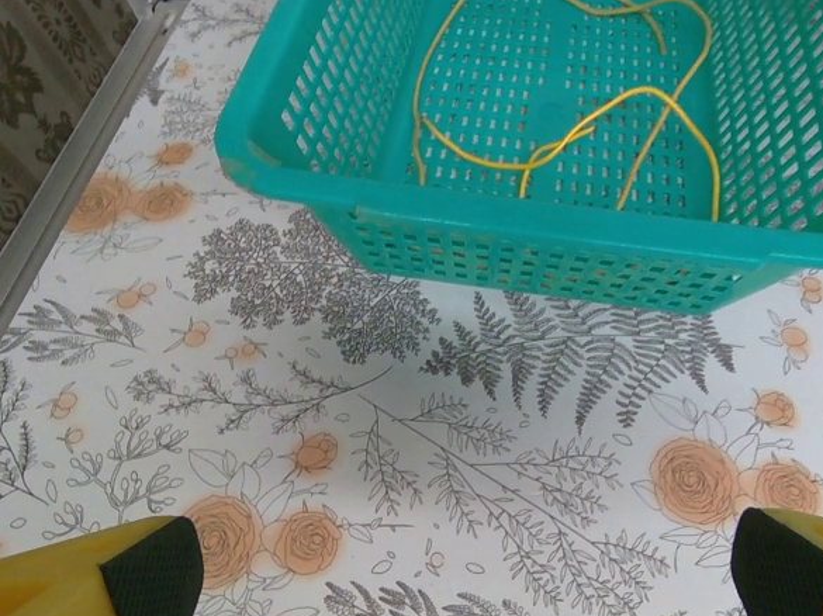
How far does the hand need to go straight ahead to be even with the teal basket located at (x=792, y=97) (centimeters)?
21.8
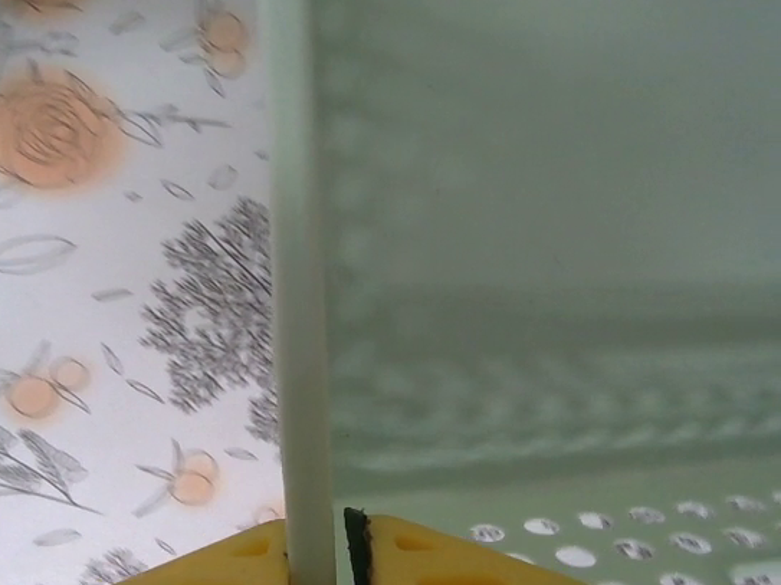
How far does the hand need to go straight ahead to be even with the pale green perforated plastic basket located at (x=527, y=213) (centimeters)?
8.4
